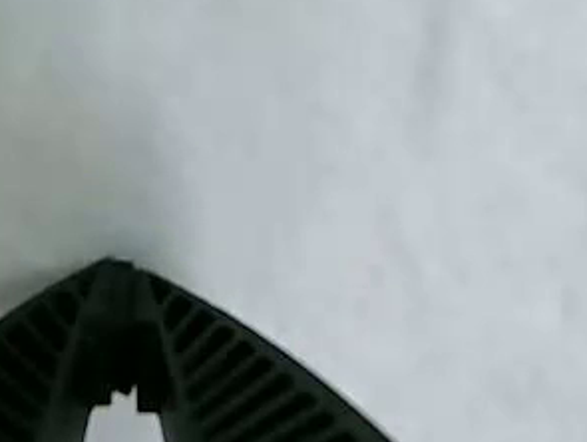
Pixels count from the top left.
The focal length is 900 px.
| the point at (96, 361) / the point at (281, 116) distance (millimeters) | 39 |
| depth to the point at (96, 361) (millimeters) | 112 |
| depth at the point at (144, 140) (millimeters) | 113 |
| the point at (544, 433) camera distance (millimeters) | 134 |
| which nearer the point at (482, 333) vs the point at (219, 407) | point at (219, 407) |
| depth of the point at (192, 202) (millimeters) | 117 |
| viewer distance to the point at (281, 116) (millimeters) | 114 |
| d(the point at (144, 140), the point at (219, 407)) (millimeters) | 35 |
